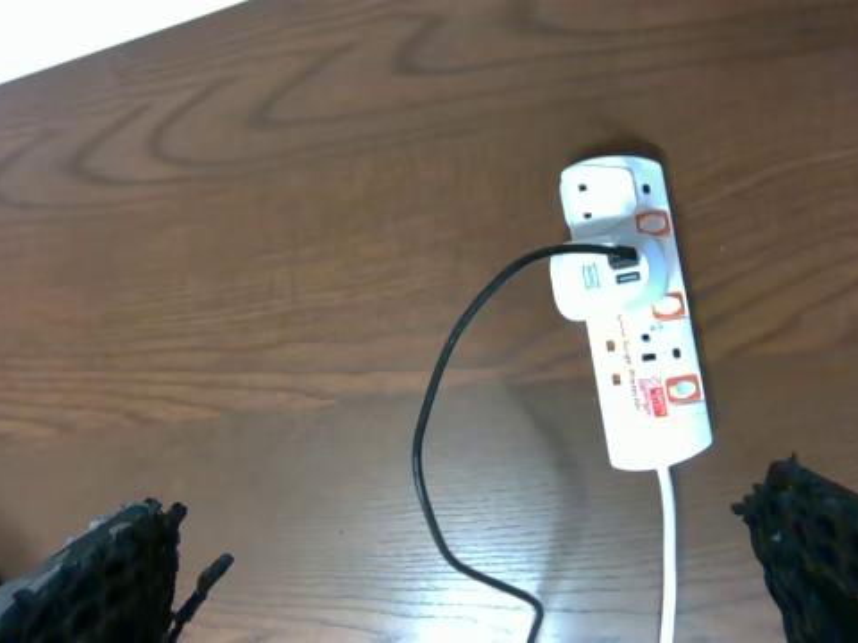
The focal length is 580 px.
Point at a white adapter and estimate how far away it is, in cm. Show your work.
Position in the image: (624, 295)
Endpoints: (595, 160), (654, 469)
Span in the image = √((654 - 595)² + (469 - 160)²) = 315 px
Real span ≈ 20.6 cm
Distance from the camera = focal length · real span / span in the image = 580 · 20.6 / 315 = 37.9 cm
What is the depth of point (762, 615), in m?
0.374
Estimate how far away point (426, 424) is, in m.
0.441
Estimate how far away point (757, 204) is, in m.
0.386
